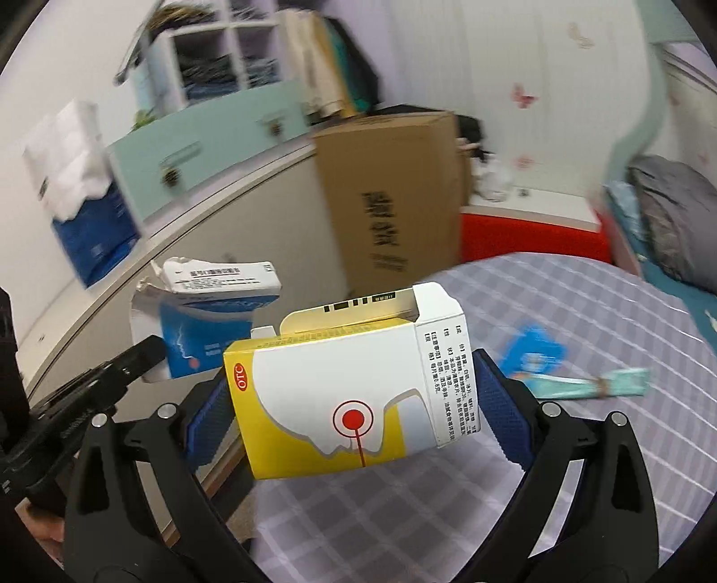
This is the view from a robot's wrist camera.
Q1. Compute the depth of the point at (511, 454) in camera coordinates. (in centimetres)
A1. 6.4 centimetres

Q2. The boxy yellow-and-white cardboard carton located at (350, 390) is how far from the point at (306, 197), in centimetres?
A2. 95.3 centimetres

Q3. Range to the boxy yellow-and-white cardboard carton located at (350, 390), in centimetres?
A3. 8.9 centimetres

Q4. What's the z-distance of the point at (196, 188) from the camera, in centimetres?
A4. 68.7 centimetres

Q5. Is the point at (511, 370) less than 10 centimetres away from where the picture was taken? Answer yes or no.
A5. No

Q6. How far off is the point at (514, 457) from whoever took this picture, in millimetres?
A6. 63 millimetres

